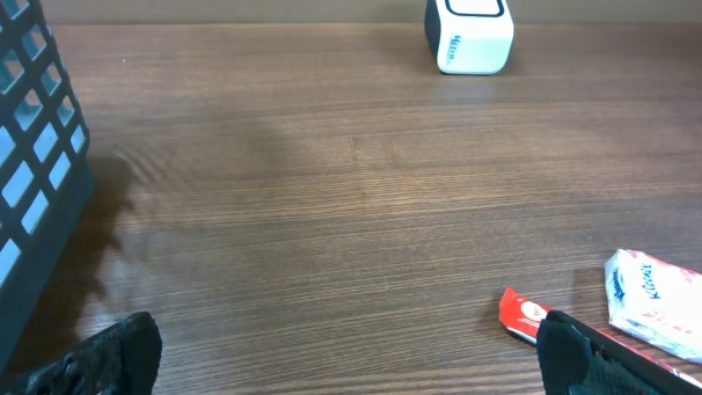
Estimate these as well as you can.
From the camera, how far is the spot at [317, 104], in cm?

41.0 centimeters

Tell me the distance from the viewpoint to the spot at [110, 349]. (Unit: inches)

3.0 inches

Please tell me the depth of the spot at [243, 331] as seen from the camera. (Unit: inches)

9.1 inches

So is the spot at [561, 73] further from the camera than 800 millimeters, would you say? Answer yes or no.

no

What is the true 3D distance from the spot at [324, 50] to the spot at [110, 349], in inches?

18.9 inches

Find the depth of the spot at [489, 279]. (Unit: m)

0.265 meters

